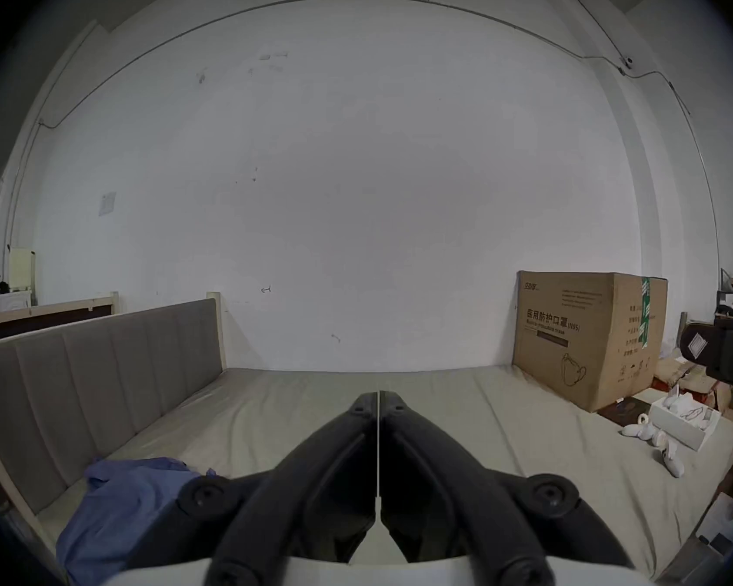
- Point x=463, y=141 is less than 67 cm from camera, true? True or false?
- False.
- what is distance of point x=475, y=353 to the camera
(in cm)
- 114.2 cm.
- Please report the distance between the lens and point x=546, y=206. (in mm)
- 1082 mm.
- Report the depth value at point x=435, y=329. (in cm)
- 113.1 cm.
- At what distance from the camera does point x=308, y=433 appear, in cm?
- 62.7 cm.
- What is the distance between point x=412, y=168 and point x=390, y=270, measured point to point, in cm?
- 50.8 cm.
